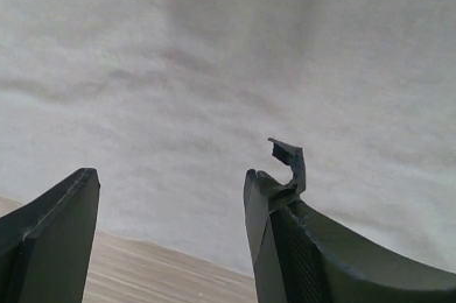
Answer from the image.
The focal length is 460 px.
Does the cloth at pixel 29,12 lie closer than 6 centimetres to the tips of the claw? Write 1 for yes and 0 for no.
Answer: 0
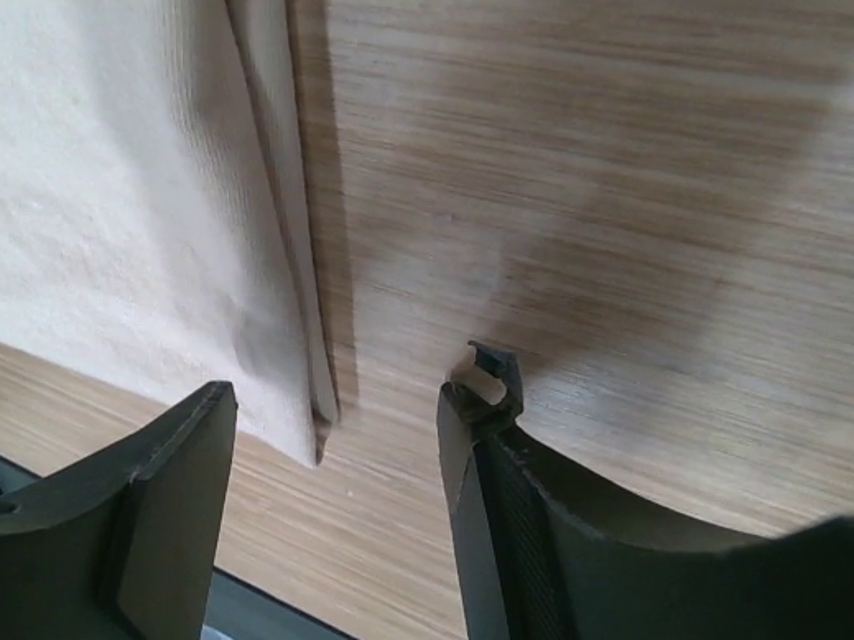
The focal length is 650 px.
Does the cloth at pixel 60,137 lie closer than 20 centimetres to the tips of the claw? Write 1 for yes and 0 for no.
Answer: 1
